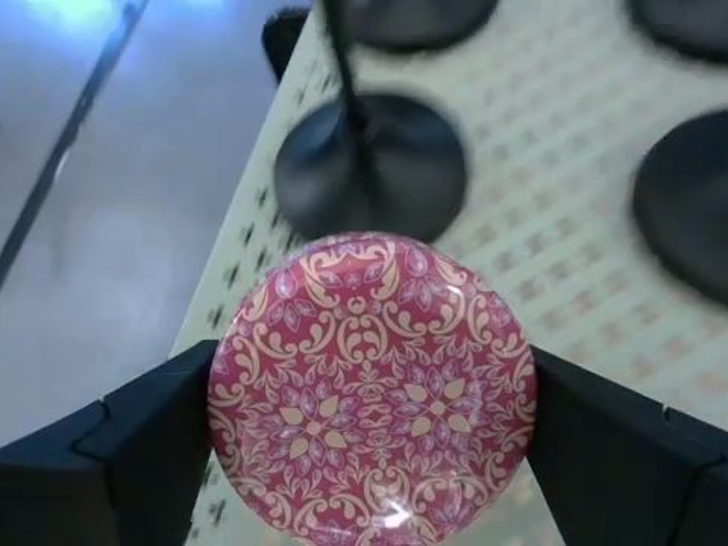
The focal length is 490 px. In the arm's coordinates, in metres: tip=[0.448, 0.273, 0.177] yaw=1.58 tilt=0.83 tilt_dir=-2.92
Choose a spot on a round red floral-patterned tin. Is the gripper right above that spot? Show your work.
Round red floral-patterned tin: pixel (372, 390)
Going straight down, the gripper lands at: (363, 363)
Gap right in the image ≈ 0.004 m
Gap up in the image ≈ -0.011 m
Image right, in the arm's axes = (cos(yaw), sin(yaw)) = (cos(1.58), sin(1.58)) = (-0.009, 1.000)
Image up, in the arm's axes = (-sin(yaw), cos(yaw)) = (-1.000, -0.009)
Move = gap right × image right + gap up × image up = 0.004 × (-0.009, 1.000) + (-0.011) × (-1.000, -0.009) = (0.011, 0.004) m
New position = tip + move = (0.448, 0.273) + (0.011, 0.004) = (0.459, 0.277) m
Distance to move = √(0.011² + 0.004²) = 0.012 m
Lined up (within 0.02 m)? 0.012 < 0.02, so yes
